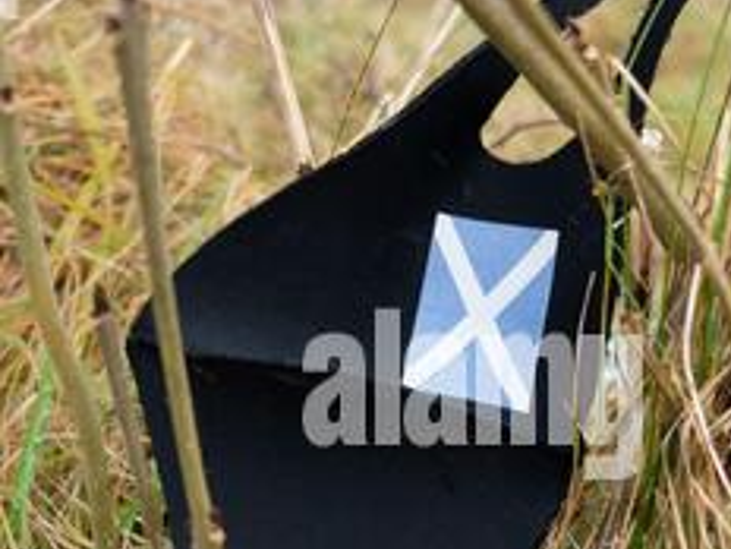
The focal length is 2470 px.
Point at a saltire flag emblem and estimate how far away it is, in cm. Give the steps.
Location: (480, 310)
Edge pixels: (464, 399), (499, 222)
Size in pixels = sqrt((499 - 464)**2 + (399 - 222)**2) = 180 px
Real size ~ 5.1 cm
Depth = focal length * real size / size in pixels = 2470 * 5.1 / 180 = 70.0 cm
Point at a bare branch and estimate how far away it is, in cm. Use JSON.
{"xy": [181, 399], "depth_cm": 57.1}
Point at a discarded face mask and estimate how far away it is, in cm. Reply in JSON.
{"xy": [376, 506], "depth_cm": 69.2}
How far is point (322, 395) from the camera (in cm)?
69.4
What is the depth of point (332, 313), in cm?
69.9
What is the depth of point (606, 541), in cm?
69.1
